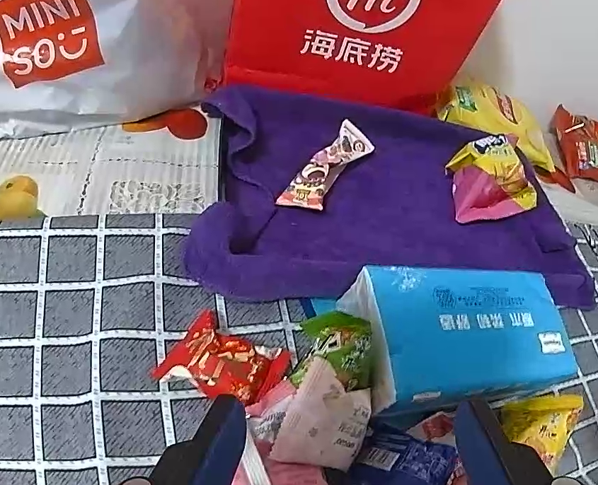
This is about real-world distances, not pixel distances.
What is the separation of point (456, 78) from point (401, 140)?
0.474 feet

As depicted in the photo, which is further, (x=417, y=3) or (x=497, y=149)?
(x=497, y=149)

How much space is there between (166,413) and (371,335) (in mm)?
129

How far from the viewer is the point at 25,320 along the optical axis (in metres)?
0.24

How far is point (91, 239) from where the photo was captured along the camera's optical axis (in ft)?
0.93

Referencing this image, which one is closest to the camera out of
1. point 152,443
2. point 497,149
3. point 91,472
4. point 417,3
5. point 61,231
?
point 91,472

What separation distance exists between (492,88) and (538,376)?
16.41 inches

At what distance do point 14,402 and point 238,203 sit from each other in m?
0.21

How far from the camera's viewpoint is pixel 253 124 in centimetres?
36.8

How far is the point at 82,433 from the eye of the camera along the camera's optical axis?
8.34 inches

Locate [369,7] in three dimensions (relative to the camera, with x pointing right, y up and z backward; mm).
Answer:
(56, 212, -346)

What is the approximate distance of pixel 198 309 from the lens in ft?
0.93

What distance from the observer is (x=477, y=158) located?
1.256 feet

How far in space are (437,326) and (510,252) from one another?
190 millimetres

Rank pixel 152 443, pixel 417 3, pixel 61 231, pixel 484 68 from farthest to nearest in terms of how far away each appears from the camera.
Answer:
pixel 484 68, pixel 417 3, pixel 61 231, pixel 152 443

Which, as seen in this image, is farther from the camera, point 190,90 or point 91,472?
point 190,90

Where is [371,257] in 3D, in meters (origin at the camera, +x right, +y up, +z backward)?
(0.056, -0.012, -0.336)

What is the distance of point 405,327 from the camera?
24.0 cm

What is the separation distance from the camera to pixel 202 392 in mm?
248

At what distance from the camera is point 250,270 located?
0.879ft

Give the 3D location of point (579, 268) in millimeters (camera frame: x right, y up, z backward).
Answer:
(264, -18, -350)

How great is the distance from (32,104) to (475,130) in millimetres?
455

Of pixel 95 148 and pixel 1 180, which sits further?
pixel 95 148
